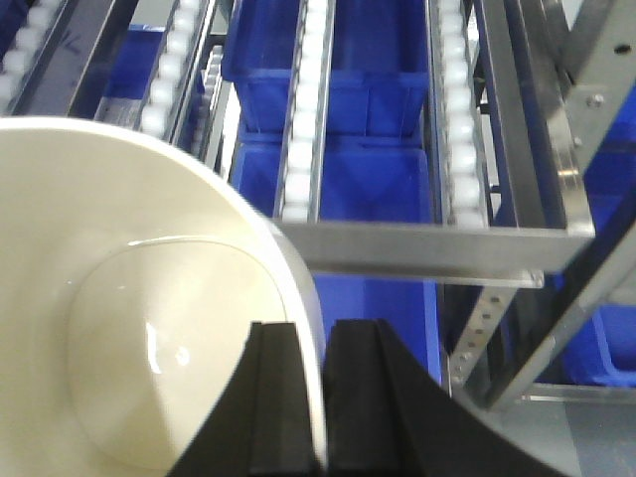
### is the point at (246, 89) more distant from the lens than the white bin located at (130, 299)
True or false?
true

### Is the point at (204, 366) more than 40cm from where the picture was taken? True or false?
false

